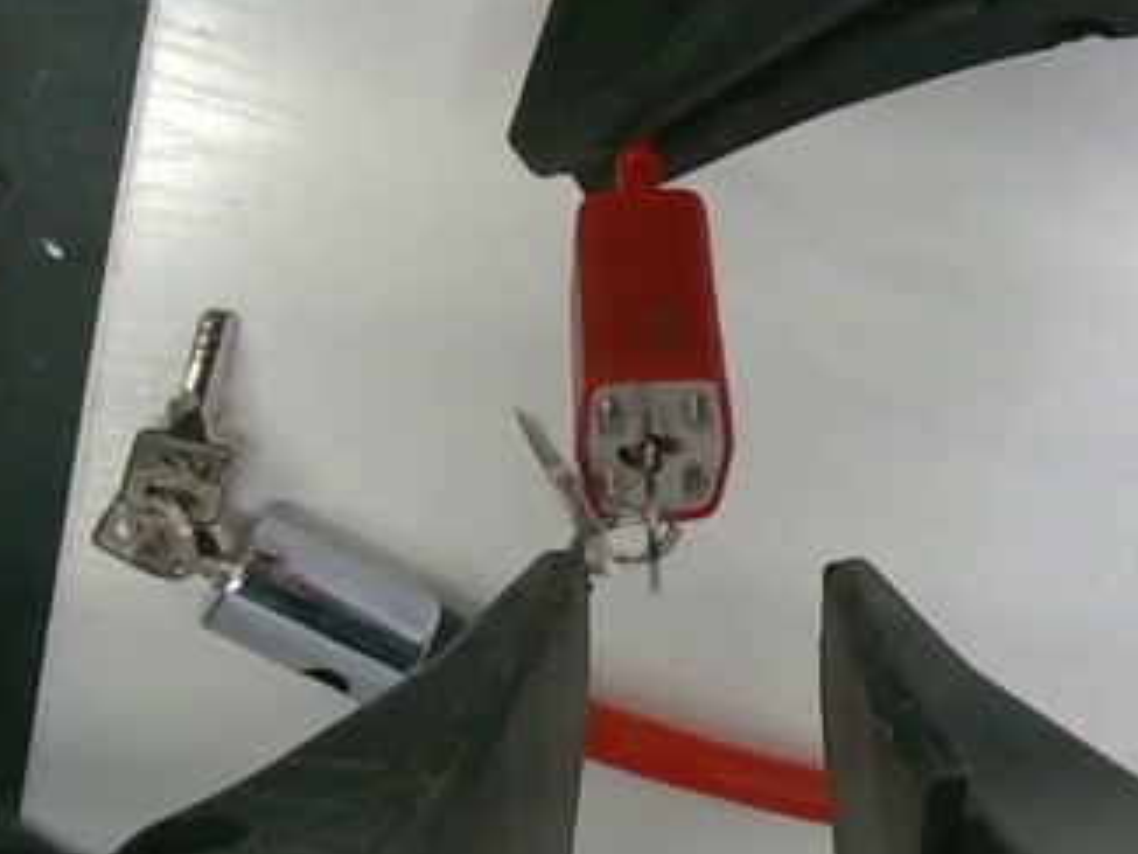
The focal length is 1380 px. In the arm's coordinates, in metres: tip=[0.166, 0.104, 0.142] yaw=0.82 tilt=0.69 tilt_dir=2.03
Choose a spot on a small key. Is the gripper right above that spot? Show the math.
Small key: pixel (180, 467)
Going straight down, the gripper lands at: (655, 533)
Error right in the picture ≈ -0.064 m
Error up in the picture ≈ -0.013 m, after correcting for the viewing angle (in raw pixels, the point is above the landing spot)
Picture right, in the arm's axes = (cos(yaw), sin(yaw)) = (cos(0.82), sin(0.82)) = (0.682, 0.731)
Picture up, in the arm's axes = (-sin(yaw), cos(yaw)) = (-0.731, 0.682)
Move = error right * picture right + error up * picture up = -0.064 * (0.682, 0.731) + (-0.013) * (-0.731, 0.682) = (-0.034, -0.056) m
New position = tip + move = (0.166, 0.104) + (-0.034, -0.056) = (0.132, 0.048) m
Length of the move = sqrt((-0.034)^2 + (-0.056)^2) = 0.066 m
Lined up (within 0.02 m)? 0.066 >= 0.02, so no
